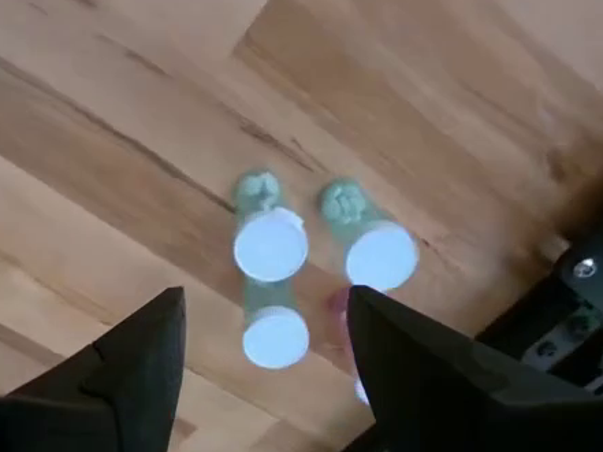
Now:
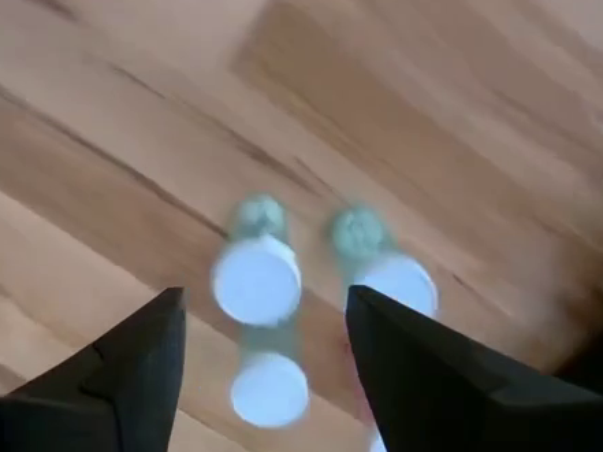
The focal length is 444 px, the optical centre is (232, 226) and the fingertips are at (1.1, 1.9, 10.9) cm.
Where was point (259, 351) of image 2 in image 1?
[268, 305]
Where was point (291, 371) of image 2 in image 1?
[295, 321]
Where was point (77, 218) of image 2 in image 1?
[89, 193]
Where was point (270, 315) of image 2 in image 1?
[283, 274]
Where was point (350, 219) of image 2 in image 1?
[338, 192]
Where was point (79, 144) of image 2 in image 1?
[94, 123]
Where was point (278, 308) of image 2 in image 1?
[290, 268]
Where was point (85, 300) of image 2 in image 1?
[95, 269]
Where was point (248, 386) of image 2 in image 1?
[259, 334]
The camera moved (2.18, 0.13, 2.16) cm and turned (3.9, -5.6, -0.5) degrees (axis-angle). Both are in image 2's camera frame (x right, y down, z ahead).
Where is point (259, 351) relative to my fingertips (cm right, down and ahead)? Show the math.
Match in image 1: (268, 305)
Lens distortion: small
Corrected for the turn = (268, 305) rotated by (-3.9, 5.6, 0.5) degrees = (312, 338)
Shift in x = 312 - 259 = 53 px
Pixels from centre = 312 - 232 = 80 px
Depth = (focal length × move right - pixels from centre × move ahead) / shift = (444 × 2.18 - 80 × 2.16) / 53 = (967.92 - 172.8) / 53 = 795.12 / 53 = 15.0 cm
Right of the camera = (x - centre x) × depth / focal length = (259 - 232) × 15.0 / 444 = 0.9 cm
Down from the camera = (y - centre y) × depth / focal length = (351 - 226) × 15.0 / 444 = 4.2 cm
Offset = (right, down, depth) - fingertips = (0.9, 4.2, 15.0) - (1.1, 1.9, 10.9) = (-0.2, 2.3, 4.1) cm
Would the fingertips close on that exact spot? no
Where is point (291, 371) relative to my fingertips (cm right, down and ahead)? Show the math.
Match in image 1: (295, 321)
Lens distortion: small
Corrected for the turn = (295, 321) rotated by (-3.9, 5.6, 0.5) degrees = (341, 356)
Shift in x = 341 - 291 = 50 px
Pixels from centre = 341 - 232 = 109 px
Depth = (focal length × move right - pixels from centre × move ahead) / shift = (444 × 2.18 - 109 × 2.16) / 50 = (967.92 - 235.44) / 50 = 732.48 / 50 = 14.6 cm
Right of the camera = (x - centre x) × depth / focal length = (291 - 232) × 14.6 / 444 = 1.9 cm
Down from the camera = (y - centre y) × depth / focal length = (371 - 226) × 14.6 / 444 = 4.8 cm
Offset = (right, down, depth) - fingertips = (1.9, 4.8, 14.6) - (1.1, 1.9, 10.9) = (0.8, 2.9, 3.7) cm
Would the fingertips close on that exact spot? no
